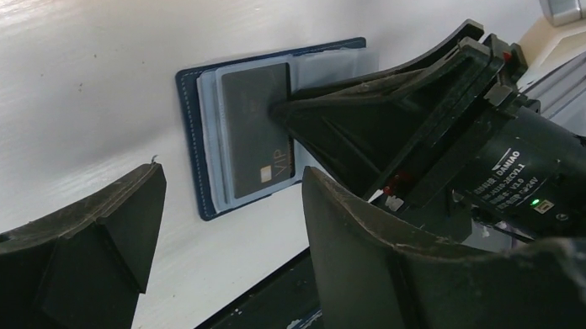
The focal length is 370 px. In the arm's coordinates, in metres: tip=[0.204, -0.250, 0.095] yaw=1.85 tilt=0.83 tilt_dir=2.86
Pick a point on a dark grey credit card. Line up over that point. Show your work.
Dark grey credit card: pixel (257, 88)
Going straight down, the gripper lands at: (164, 131)
Error right in the image ≈ 0.062 m
Error up in the image ≈ 0.024 m
Image right, in the arm's axes = (cos(yaw), sin(yaw)) = (cos(1.85), sin(1.85)) = (-0.276, 0.961)
Image up, in the arm's axes = (-sin(yaw), cos(yaw)) = (-0.961, -0.276)
Move = error right · image right + error up · image up = 0.062 · (-0.276, 0.961) + 0.024 · (-0.961, -0.276) = (-0.040, 0.053) m
Target = tip + move = (0.204, -0.250) + (-0.040, 0.053) = (0.164, -0.197) m
Length of the move = √((-0.040)² + 0.053²) = 0.066 m
Lined up before the move (within 0.02 m)? 0.066 ≥ 0.02, so no
